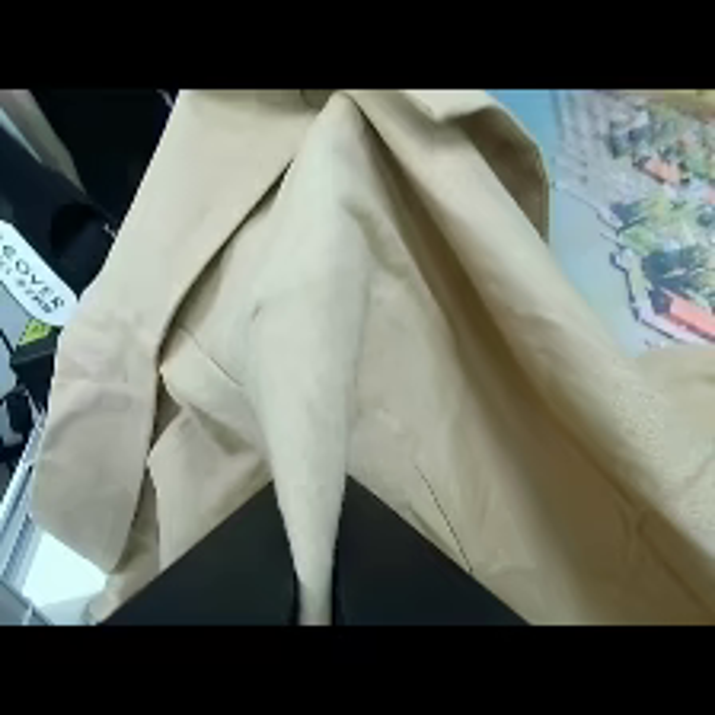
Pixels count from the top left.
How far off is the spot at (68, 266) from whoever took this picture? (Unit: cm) 63 centimetres.
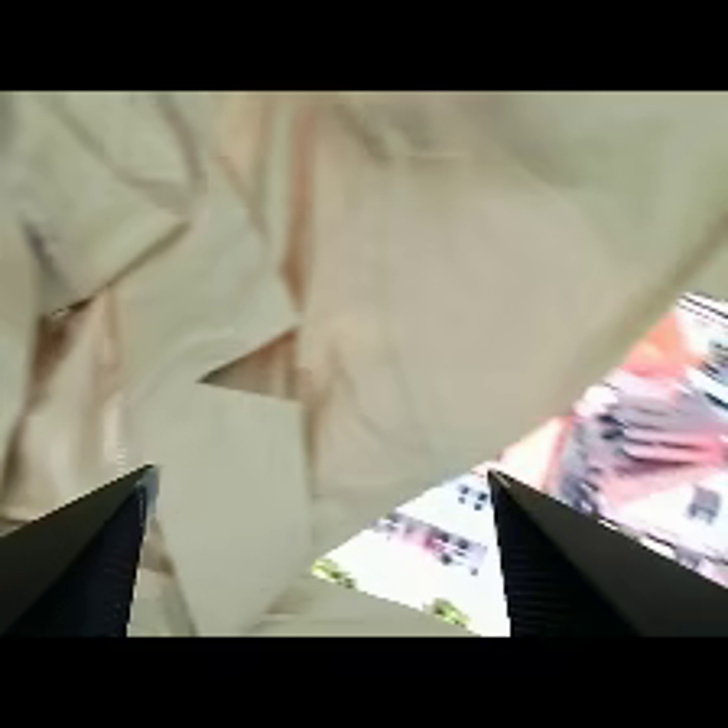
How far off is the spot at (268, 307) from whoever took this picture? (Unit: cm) 34 centimetres.
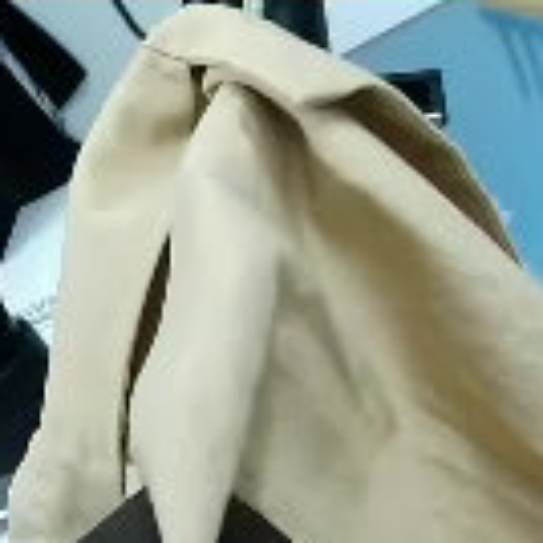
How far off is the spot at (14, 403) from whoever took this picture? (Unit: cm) 69 centimetres.
